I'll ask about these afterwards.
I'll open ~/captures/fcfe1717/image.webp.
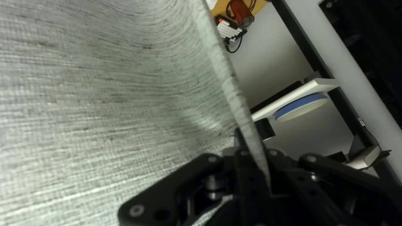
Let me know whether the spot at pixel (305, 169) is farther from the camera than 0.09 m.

yes

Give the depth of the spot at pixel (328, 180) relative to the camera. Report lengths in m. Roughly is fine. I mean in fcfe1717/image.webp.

about 0.11 m

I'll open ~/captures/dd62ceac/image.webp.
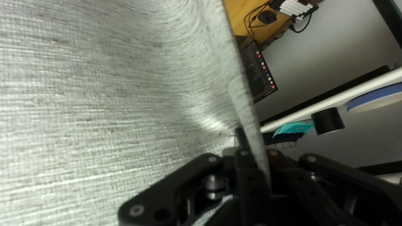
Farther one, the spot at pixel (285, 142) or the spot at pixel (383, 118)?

the spot at pixel (285, 142)

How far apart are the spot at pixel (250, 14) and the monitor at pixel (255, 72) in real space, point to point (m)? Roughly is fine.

about 0.31 m

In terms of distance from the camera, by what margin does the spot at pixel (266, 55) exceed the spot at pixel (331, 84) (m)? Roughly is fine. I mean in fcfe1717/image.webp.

about 0.40 m

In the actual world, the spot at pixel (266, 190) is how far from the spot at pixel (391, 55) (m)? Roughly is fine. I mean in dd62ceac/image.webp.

about 1.25 m

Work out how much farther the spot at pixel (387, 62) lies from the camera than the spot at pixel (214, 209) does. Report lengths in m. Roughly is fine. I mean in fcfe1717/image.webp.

about 0.83 m

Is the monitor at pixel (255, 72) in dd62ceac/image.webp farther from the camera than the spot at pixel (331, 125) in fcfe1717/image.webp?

yes

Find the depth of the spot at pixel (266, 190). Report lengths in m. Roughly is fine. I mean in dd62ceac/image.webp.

about 0.09 m

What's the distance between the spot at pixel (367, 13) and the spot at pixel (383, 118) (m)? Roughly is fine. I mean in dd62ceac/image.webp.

about 0.50 m

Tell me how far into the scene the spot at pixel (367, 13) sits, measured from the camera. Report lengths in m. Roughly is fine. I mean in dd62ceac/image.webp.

about 1.08 m

